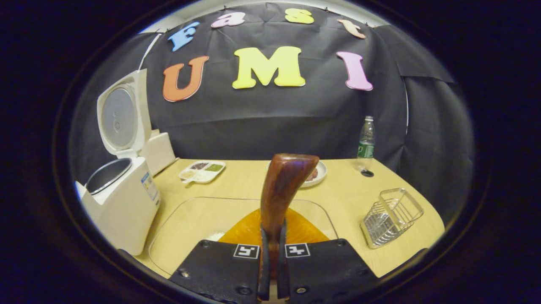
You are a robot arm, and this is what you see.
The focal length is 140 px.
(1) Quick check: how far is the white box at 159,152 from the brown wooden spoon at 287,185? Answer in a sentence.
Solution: It's about 64 cm.
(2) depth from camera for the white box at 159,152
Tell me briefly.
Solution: Close to 46 cm.
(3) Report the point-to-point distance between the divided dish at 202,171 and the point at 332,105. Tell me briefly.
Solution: 70 cm
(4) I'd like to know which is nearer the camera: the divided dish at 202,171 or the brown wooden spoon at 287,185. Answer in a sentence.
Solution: The brown wooden spoon is closest.
